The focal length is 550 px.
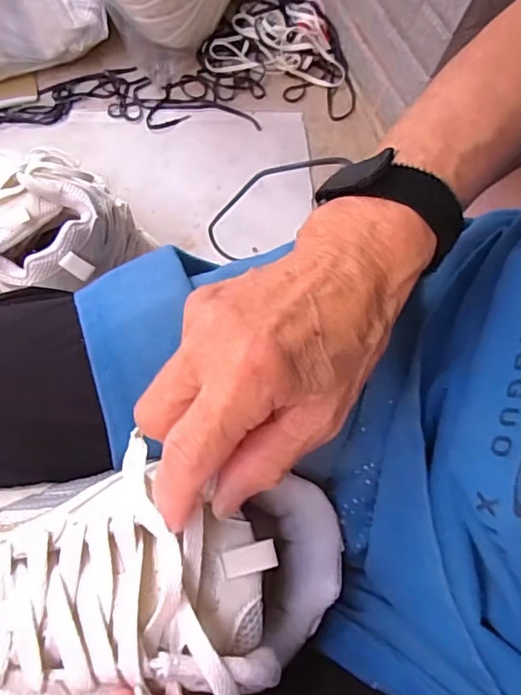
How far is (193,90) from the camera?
88.8 centimetres

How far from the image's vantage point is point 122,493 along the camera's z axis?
0.25 m

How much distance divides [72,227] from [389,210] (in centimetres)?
30.2

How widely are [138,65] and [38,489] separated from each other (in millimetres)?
850

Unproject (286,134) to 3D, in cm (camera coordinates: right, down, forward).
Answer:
(4.0, -35.7, 87.8)

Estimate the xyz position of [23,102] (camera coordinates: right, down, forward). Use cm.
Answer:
(-41.1, -42.8, 85.1)

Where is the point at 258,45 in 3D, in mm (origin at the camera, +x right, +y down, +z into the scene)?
(-5, -542, 920)

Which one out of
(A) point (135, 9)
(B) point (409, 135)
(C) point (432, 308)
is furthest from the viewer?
(A) point (135, 9)

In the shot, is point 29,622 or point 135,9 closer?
point 29,622

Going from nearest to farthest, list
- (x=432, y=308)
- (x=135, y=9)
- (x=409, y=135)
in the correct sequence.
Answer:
(x=409, y=135) → (x=432, y=308) → (x=135, y=9)

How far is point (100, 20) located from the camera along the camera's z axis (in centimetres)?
81.6

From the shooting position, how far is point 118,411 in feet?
0.86

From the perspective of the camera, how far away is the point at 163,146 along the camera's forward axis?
84.7cm

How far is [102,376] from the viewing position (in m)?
0.27

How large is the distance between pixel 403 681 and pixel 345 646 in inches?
1.06

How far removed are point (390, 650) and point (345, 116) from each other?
81.5 cm

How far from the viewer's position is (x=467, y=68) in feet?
0.86

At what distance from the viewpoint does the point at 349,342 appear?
0.21 meters

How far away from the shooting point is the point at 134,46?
2.812 feet

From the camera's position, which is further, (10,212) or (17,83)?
(17,83)

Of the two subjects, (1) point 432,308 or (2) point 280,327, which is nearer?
(2) point 280,327

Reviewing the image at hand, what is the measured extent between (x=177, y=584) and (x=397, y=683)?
12.4 centimetres

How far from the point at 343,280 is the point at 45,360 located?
0.14 metres
